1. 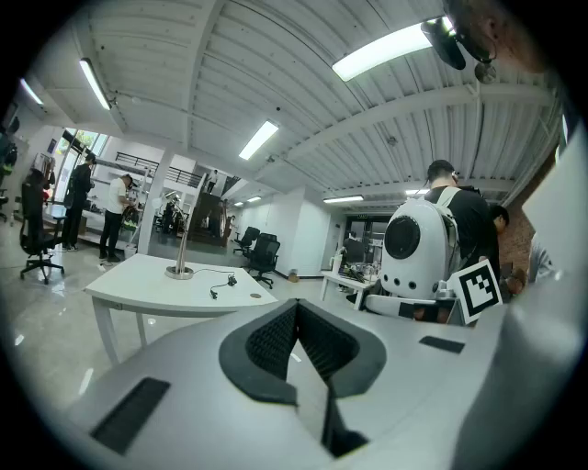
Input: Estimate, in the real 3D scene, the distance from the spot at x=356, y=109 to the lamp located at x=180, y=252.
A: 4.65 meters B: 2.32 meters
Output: B
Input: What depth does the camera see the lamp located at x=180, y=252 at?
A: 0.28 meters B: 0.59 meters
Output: B
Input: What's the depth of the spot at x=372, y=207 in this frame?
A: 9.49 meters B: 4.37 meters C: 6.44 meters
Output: B
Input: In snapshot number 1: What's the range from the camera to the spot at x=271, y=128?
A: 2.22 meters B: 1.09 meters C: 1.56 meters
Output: C
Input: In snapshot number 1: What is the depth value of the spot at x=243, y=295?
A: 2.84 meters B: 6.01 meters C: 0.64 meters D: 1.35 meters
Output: C
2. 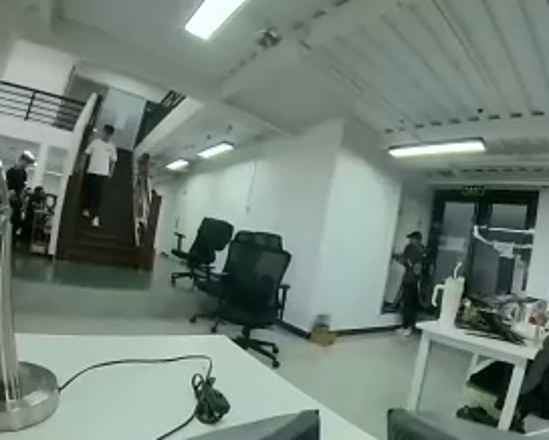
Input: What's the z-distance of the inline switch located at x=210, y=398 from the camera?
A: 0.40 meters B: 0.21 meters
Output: A
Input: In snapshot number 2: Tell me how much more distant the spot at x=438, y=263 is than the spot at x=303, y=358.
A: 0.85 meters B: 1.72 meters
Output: B
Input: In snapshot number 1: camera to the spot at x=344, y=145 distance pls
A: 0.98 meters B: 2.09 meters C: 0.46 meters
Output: B
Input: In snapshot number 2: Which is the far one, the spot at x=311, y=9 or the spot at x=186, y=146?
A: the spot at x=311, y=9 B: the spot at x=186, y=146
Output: B
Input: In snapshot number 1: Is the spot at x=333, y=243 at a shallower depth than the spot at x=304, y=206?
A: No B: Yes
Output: A
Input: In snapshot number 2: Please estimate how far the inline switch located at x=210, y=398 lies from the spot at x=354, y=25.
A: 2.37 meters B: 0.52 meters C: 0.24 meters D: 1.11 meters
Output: A
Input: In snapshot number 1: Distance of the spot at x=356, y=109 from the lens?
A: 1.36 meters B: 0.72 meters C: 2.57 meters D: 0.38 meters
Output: A
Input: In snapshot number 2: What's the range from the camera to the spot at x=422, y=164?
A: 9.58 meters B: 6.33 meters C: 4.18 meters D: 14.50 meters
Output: C
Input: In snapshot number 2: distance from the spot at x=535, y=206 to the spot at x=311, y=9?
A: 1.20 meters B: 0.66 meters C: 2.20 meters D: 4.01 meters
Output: D
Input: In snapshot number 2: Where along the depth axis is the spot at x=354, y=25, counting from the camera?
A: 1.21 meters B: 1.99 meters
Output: B
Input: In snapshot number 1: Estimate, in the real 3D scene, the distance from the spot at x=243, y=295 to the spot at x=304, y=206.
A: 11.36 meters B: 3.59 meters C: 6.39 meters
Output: B
